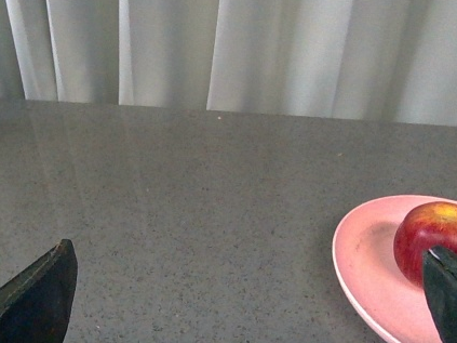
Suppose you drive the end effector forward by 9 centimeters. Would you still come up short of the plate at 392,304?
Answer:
yes
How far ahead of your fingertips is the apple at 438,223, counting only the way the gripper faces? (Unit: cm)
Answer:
roughly 22.0 centimeters
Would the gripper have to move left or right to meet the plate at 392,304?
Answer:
right
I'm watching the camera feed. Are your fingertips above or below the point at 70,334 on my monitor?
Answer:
above
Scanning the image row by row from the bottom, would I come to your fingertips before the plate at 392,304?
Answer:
no
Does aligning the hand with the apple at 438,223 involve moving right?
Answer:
yes
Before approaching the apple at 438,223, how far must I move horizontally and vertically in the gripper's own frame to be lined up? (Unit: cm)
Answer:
19.3 centimeters to the right; 15.8 centimeters down
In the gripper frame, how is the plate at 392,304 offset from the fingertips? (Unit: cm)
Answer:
15.8 centimeters to the right; 22.7 centimeters down; 19.2 centimeters forward
